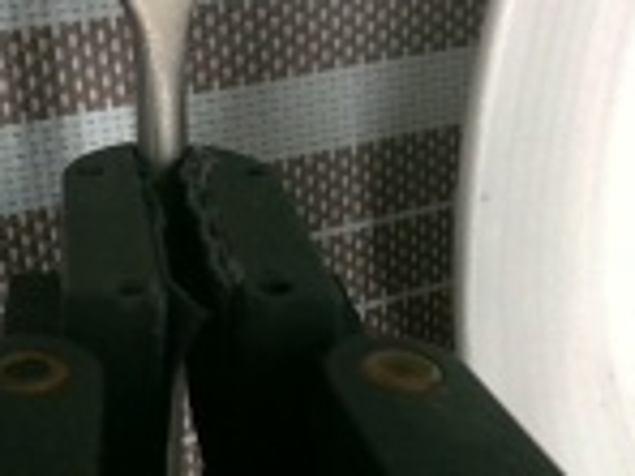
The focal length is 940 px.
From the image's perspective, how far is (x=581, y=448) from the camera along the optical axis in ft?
0.446

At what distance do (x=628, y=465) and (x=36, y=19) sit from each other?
10.1 centimetres

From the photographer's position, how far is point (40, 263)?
0.114 m

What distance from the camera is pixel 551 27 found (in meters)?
0.105

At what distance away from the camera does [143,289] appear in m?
0.075

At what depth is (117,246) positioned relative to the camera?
79 millimetres

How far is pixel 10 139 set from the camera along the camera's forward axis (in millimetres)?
109

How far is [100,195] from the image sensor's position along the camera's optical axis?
0.281ft

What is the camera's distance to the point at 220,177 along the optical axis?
9.2 centimetres

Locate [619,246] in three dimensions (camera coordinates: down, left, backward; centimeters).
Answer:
(0.1, -4.5, -16.2)

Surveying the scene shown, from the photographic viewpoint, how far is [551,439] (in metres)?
0.128

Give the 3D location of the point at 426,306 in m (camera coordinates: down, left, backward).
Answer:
(0.010, -0.015, -0.151)

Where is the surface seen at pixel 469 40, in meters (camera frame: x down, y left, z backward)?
(-0.029, -0.021, -0.143)
